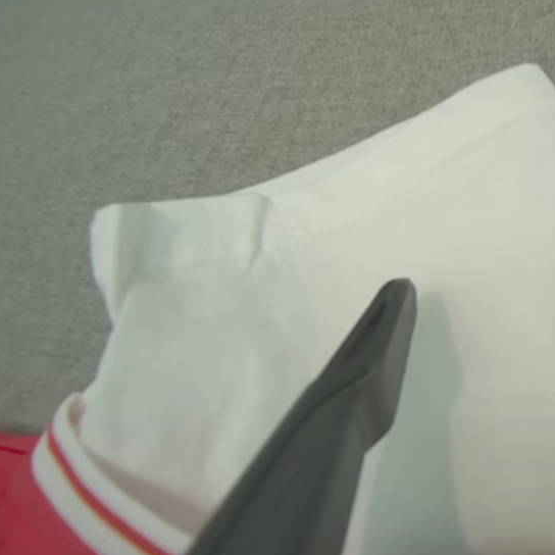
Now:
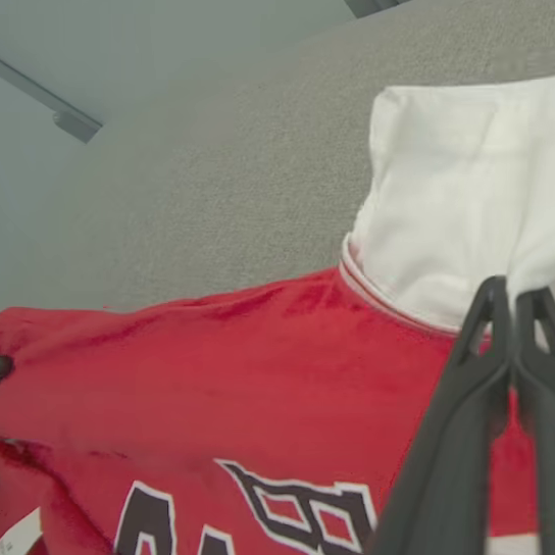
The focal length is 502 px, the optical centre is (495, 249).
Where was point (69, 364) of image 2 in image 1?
out of view
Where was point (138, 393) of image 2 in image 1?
out of view
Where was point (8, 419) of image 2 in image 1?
out of view
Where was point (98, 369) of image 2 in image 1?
out of view
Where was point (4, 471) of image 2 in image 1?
out of view
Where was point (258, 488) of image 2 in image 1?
out of view
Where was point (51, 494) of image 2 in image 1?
out of view
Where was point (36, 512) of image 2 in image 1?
out of view
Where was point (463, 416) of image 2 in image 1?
on the gripper
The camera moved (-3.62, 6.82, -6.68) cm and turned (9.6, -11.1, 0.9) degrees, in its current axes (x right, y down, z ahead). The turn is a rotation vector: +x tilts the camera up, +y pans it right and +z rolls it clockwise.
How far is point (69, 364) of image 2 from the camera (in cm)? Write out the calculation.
In image 1: out of view, so can't triangulate
Depth by eye ≈ 25.0 cm
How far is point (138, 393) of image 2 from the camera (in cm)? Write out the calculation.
In image 1: out of view, so can't triangulate
Depth by eye ≈ 21.5 cm
